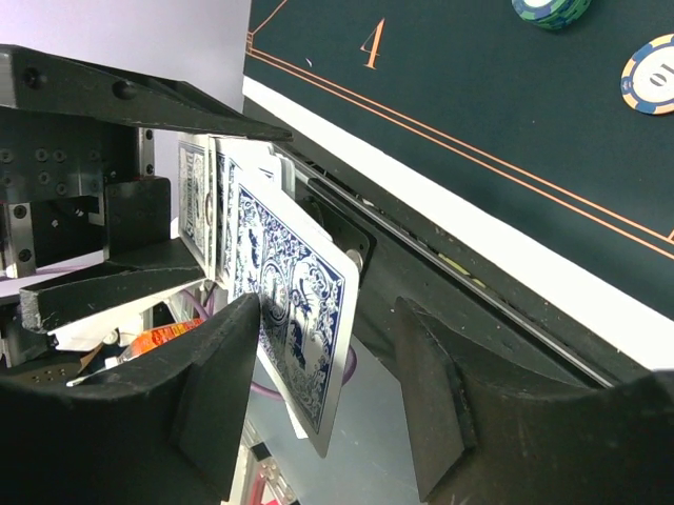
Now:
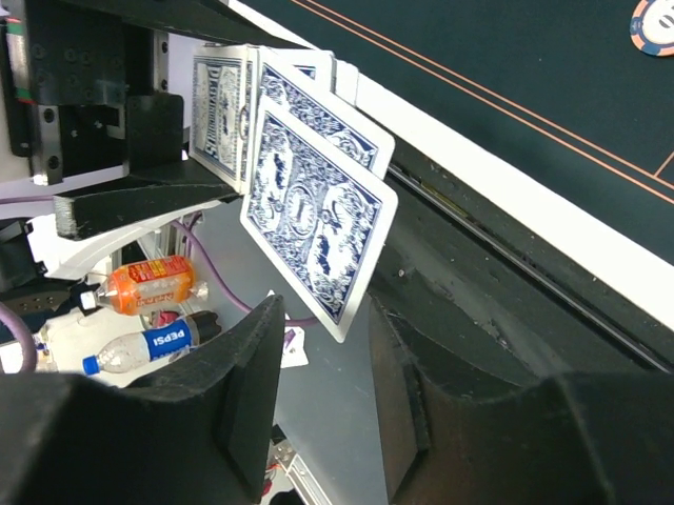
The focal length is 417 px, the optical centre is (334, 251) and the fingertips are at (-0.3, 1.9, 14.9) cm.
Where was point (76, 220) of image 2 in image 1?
[40, 313]
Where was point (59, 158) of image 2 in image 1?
[31, 250]
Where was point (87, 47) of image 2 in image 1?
[60, 146]
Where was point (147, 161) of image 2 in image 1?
[130, 244]
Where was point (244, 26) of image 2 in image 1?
[213, 114]
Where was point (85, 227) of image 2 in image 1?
[51, 319]
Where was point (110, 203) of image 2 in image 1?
[79, 293]
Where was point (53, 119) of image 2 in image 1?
[24, 214]
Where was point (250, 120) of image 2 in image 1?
[213, 206]
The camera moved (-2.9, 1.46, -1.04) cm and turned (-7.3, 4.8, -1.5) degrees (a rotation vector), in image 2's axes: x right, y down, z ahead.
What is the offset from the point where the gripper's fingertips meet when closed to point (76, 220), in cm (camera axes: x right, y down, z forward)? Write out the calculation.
Same point in image 1: (40, 313)
Lens distortion: small
With the camera's turn undone = (40, 313) rotated by (7.3, -4.8, 1.5) degrees = (-13, 253)
Disparity in x = -13 - 76 = -89 px
Pixels from centre = -13 - 334 = -347 px
Depth = (focal length * move right - pixels from centre * move ahead) / disparity = (417 * (-2.9) - (-347) * (-1.04)) / (-89) = (-1209.3 - 360.88) / (-89) = -1570.18 / (-89) = 17.6 cm
Right of the camera ≈ -11.1 cm
Down from the camera ≈ -1.3 cm
From the fingertips = (right, down, depth) - fingertips = (-11.1, -1.3, 17.6) - (-0.3, 1.9, 14.9) = (-10.8, -3.2, 2.7) cm
Between the fingers? no
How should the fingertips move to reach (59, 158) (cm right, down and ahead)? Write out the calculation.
Same point in image 1: (31, 250)
Lens distortion: small
With the camera's turn undone = (31, 250) rotated by (7.3, -4.8, 1.5) degrees = (-29, 186)
Disparity in x = -29 - 59 = -88 px
Pixels from centre = -29 - 334 = -363 px
Depth = (focal length * move right - pixels from centre * move ahead) / disparity = (417 * (-2.9) - (-363) * (-1.04)) / (-88) = (-1209.3 - 377.52) / (-88) = -1586.82 / (-88) = 18.0 cm
Right of the camera ≈ -12.0 cm
Down from the camera ≈ -4.1 cm
From the fingertips = (right, down, depth) - fingertips = (-12.0, -4.1, 18.0) - (-0.3, 1.9, 14.9) = (-11.7, -6.0, 3.1) cm
Between the fingers? no
